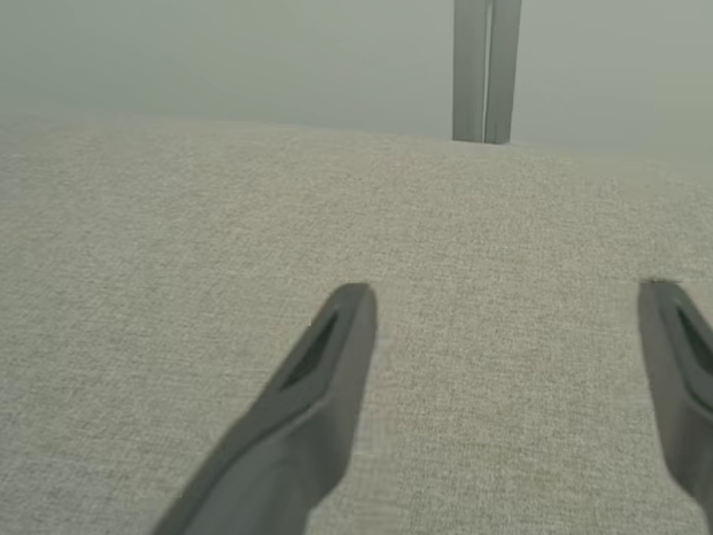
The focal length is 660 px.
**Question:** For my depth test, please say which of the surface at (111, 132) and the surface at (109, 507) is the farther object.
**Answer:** the surface at (111, 132)

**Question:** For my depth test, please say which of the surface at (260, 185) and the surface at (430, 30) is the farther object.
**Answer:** the surface at (430, 30)

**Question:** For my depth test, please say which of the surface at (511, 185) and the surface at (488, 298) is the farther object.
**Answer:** the surface at (511, 185)

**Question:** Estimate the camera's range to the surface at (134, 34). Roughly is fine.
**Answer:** approximately 817 mm

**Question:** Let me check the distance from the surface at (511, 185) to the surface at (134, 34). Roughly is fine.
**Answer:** approximately 588 mm

